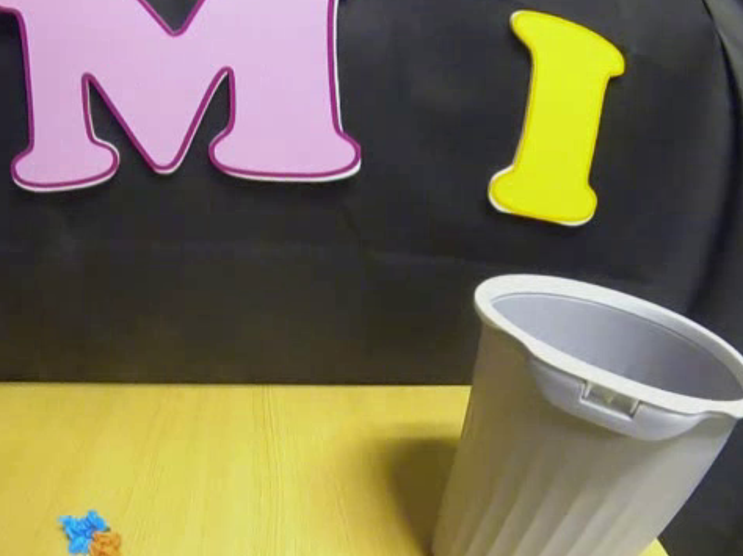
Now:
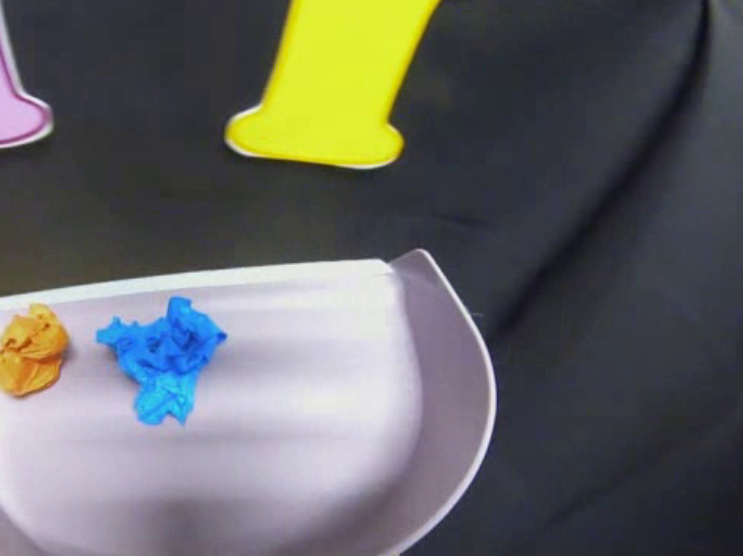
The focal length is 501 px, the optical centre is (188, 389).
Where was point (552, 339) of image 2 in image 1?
hidden
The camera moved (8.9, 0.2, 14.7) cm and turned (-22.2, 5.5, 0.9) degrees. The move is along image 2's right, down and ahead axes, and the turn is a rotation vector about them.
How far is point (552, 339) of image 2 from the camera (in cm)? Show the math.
Match in image 1: hidden, so can't triangulate
Depth ≈ 39.5 cm
